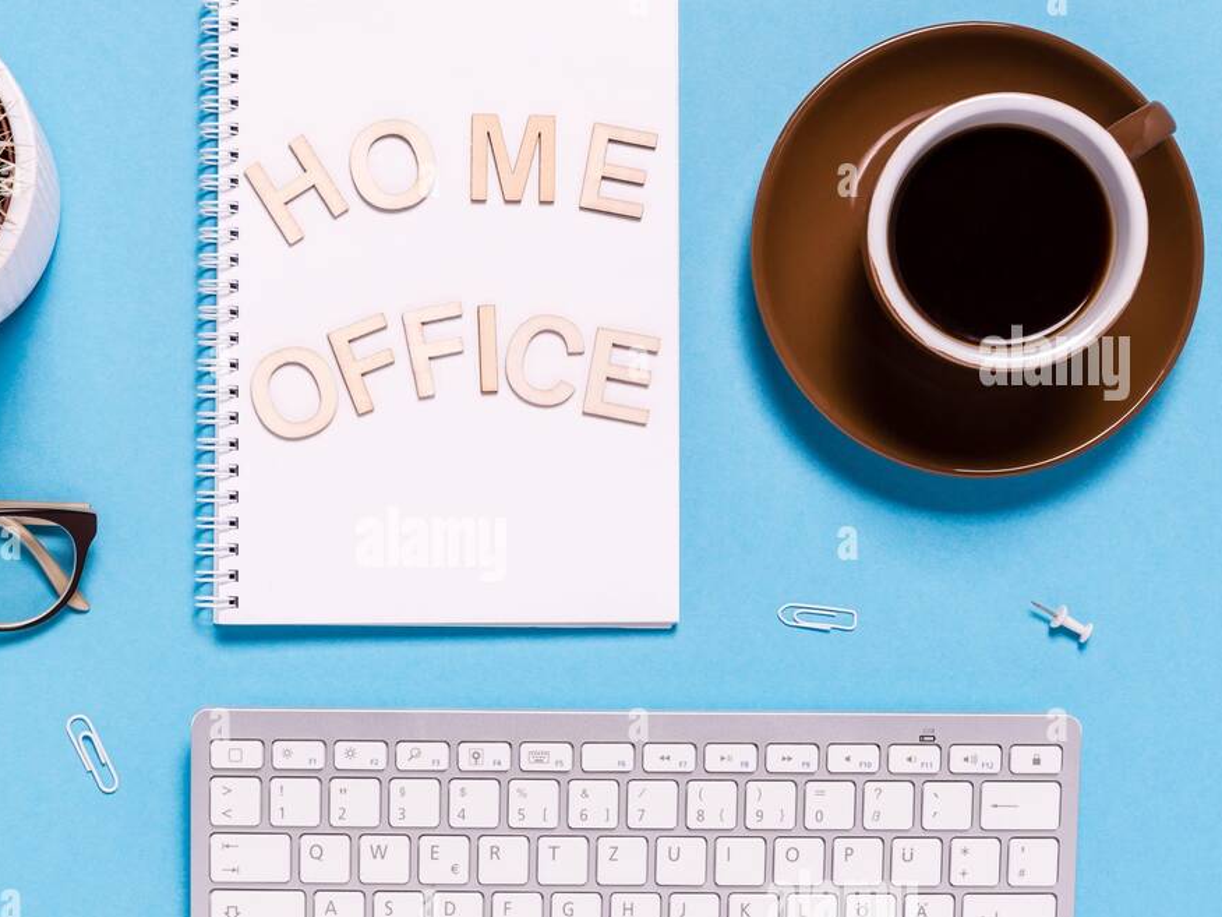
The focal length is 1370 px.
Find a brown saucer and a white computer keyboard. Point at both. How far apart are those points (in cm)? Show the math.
Brown saucer: pixel (847, 306), depth ≈ 43.2 cm
White computer keyboard: pixel (628, 889), depth ≈ 44.6 cm
Offset across the image ≈ 19.9 cm
Depth offset = 44.6 − 43.2 = 1.4 cm
Total distance = √(offset across the image² + depth offset²) = √(19.9² + 1.4²) = 19.9 cm
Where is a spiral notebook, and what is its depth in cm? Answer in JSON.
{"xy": [437, 303], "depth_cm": 44.1}
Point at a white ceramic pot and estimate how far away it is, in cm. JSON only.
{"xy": [9, 242], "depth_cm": 39.7}
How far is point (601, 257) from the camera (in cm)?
44.1
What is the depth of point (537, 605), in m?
0.447
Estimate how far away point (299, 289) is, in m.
0.441
